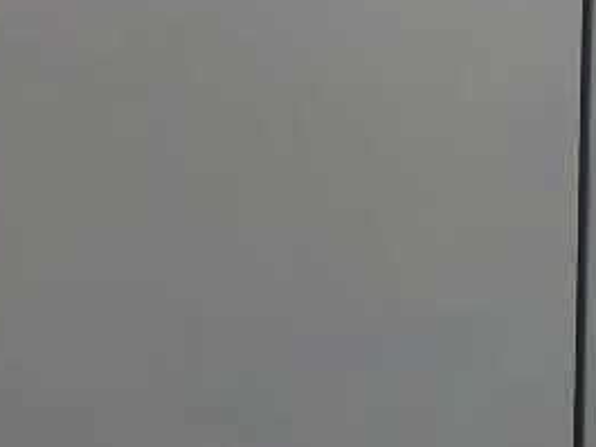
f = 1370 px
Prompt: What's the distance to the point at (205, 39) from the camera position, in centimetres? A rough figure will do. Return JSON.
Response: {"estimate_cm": 48}

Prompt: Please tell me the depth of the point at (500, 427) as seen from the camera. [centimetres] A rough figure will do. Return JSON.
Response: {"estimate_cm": 44}

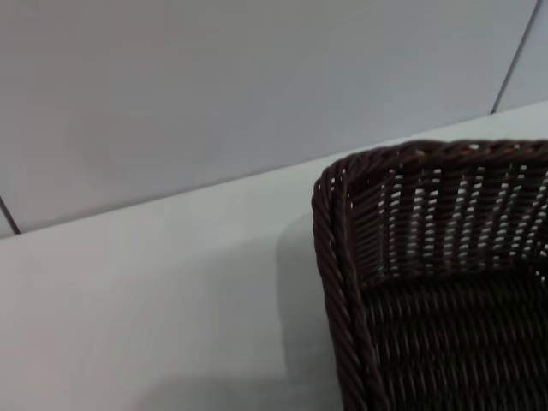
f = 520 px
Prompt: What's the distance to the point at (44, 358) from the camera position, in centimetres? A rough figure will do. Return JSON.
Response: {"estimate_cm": 39}

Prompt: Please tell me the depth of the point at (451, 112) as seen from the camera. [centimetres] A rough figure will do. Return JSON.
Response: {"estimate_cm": 55}

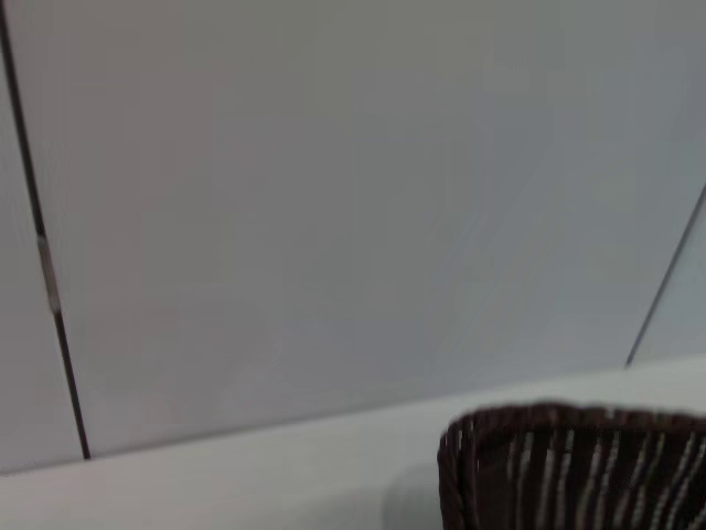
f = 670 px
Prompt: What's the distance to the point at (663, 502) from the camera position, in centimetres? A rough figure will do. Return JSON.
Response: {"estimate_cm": 48}

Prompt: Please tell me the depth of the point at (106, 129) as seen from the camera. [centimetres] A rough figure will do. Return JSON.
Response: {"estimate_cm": 37}

